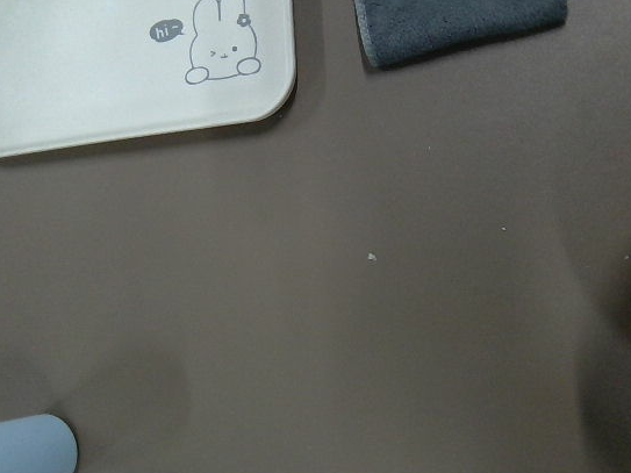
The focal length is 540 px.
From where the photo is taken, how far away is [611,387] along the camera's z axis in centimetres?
30.2

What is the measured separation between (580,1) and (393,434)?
28.7cm

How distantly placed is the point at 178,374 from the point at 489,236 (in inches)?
9.41

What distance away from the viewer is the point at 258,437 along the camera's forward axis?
371 millimetres

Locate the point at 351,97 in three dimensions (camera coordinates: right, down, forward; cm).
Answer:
(2.4, -9.3, 35.7)

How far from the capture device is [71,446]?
412mm

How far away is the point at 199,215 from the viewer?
39.1cm

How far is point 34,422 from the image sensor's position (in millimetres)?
404

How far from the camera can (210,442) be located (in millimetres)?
383

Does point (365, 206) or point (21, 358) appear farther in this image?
point (21, 358)

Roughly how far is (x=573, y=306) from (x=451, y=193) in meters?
0.098

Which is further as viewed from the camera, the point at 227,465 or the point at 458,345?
the point at 227,465

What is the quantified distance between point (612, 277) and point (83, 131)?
387 millimetres

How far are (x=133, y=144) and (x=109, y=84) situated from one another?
52 millimetres

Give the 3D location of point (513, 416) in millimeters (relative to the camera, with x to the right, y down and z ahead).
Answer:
(119, 108, 319)

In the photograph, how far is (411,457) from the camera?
338 mm

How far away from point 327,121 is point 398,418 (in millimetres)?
200

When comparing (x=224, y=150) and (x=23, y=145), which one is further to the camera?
(x=23, y=145)

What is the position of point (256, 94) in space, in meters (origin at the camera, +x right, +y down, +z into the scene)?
(-0.041, -0.099, 0.377)

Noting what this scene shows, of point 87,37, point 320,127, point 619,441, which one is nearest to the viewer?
point 619,441

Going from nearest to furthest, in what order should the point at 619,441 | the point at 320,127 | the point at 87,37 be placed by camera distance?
the point at 619,441 < the point at 320,127 < the point at 87,37

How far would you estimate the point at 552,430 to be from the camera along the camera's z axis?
0.312 meters

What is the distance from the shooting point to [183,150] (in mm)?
397
